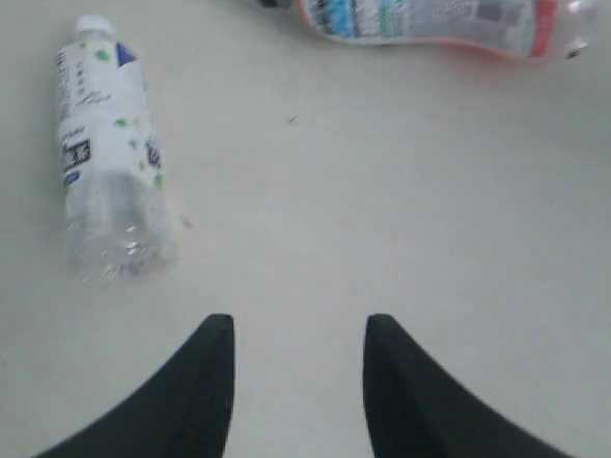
From this camera angle, which side of the lone bottle near (107, 147) should you avoid searching to find the red-pink bottle near (434, 12): left or right?
left
Moving the center of a region of interest from the lone bottle near (107, 147) over to the red-pink bottle near (434, 12), is the horizontal move to the right or left?
right
